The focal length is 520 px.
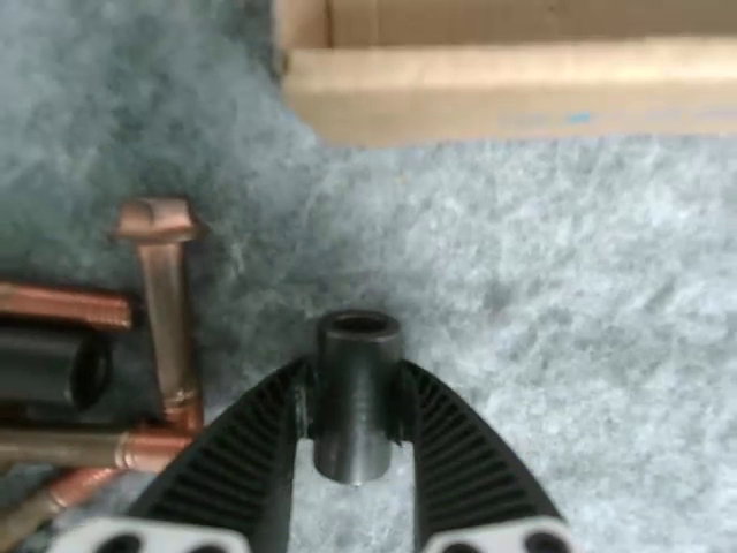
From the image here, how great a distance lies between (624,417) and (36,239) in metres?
0.145

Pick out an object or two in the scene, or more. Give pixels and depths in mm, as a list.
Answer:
- black sleeve [357,402]: 106 mm

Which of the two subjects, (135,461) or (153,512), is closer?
(153,512)

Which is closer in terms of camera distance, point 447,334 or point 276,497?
point 276,497

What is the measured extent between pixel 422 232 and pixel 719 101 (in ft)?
0.200

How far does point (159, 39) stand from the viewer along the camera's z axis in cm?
11.6

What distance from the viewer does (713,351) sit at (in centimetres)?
12.1

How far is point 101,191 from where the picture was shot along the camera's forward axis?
12.1 centimetres

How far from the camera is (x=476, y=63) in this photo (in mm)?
66

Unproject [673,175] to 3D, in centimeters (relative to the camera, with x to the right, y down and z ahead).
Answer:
(6.5, -2.3, 11.7)

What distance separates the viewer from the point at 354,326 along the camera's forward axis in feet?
0.370

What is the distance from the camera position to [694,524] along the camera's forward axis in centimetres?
12.6

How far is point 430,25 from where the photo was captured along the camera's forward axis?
113 millimetres

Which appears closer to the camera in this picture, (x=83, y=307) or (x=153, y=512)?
(x=153, y=512)

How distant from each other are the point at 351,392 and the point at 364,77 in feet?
0.206

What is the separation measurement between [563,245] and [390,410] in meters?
0.054

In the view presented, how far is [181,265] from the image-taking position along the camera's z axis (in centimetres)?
11.5

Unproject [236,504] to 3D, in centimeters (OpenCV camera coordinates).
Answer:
(-2.3, 3.5, 8.1)
